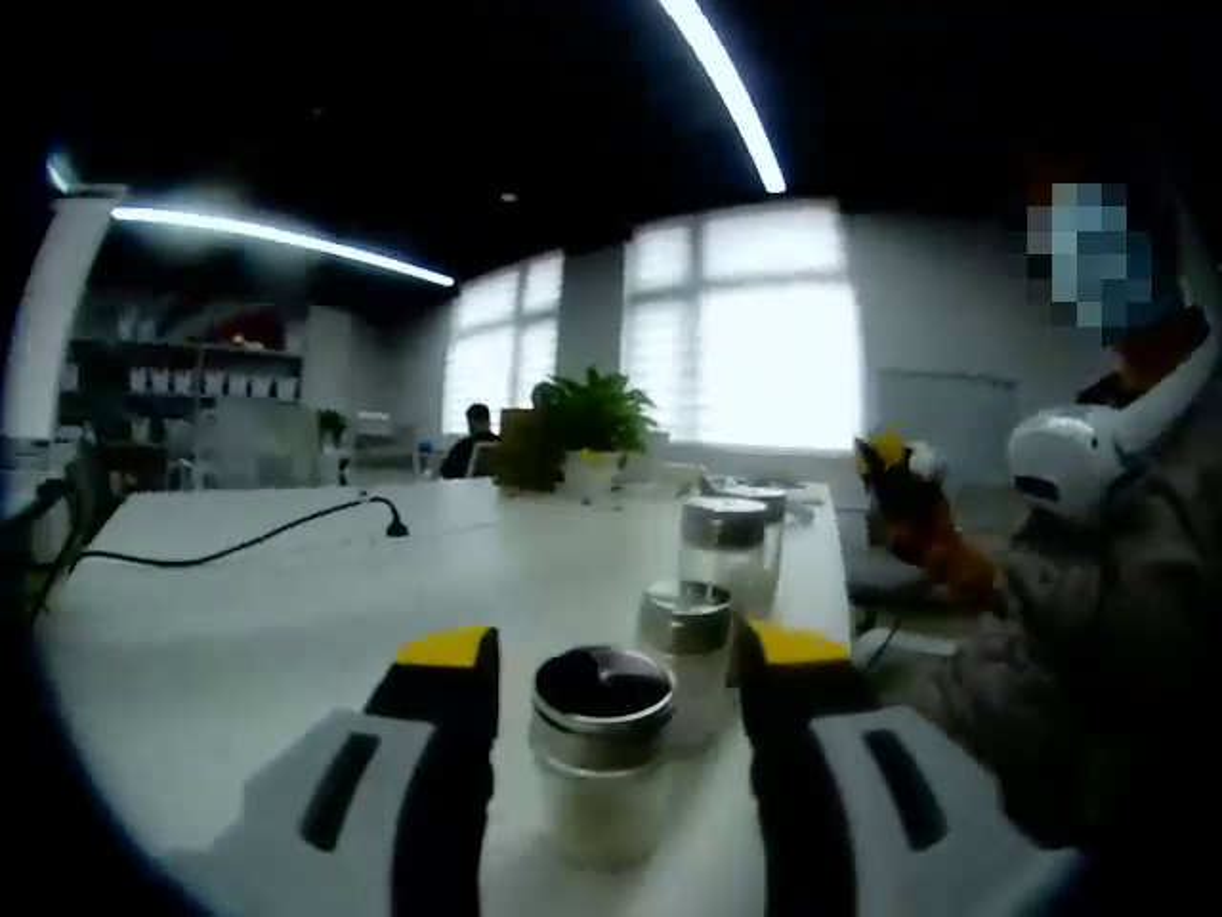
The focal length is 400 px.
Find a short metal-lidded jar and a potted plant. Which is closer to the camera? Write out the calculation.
Short metal-lidded jar: at (604, 698), depth ≈ 9.8 cm
Potted plant: at (596, 419), depth ≈ 113.0 cm
Comparison: 9.8 < 113.0
Closer to the camera: short metal-lidded jar
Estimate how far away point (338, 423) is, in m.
2.619
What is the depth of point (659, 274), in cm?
287.3
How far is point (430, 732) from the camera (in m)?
0.057
